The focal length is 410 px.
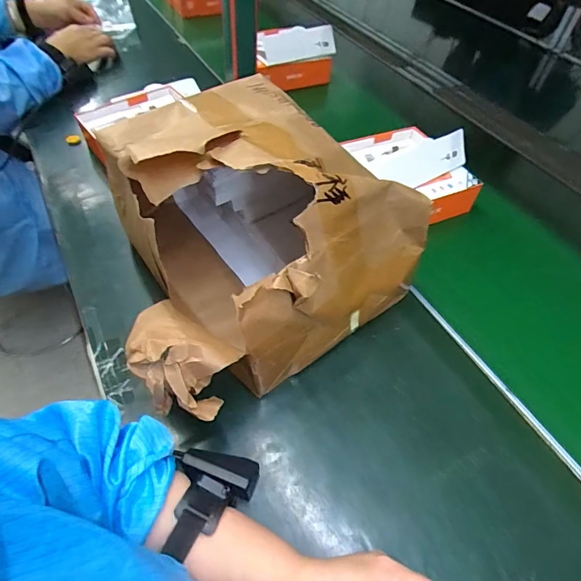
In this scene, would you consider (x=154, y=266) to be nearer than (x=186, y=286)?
Yes

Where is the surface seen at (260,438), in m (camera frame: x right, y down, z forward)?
(-0.032, 0.157, 0.438)

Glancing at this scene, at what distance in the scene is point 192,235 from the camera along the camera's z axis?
0.587 m

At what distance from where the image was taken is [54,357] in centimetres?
122.3

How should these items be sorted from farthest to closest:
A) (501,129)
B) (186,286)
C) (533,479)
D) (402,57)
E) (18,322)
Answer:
(18,322) → (402,57) → (501,129) → (186,286) → (533,479)

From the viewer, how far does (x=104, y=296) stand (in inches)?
20.14

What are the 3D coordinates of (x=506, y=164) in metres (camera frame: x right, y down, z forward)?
(0.460, -0.269, 0.875)

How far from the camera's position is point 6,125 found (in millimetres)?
684

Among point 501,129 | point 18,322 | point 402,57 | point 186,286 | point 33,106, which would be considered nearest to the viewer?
point 186,286

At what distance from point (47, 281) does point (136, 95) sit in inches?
21.22

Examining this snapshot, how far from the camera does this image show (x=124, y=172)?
0.424 metres

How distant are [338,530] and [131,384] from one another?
0.262 m

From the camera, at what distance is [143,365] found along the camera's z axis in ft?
1.226

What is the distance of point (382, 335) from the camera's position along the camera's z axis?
0.506m

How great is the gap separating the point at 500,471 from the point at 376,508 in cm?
13.0

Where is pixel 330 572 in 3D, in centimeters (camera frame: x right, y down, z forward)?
(3.0, 20.9, 30.5)

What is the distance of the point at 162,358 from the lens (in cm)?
36.3

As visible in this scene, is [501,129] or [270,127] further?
[501,129]

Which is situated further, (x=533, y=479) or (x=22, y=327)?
(x=22, y=327)

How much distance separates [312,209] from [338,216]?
0.030 metres

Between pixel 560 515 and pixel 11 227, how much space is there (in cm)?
100.2

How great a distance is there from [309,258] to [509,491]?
0.980 ft

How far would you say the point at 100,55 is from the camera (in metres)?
0.836
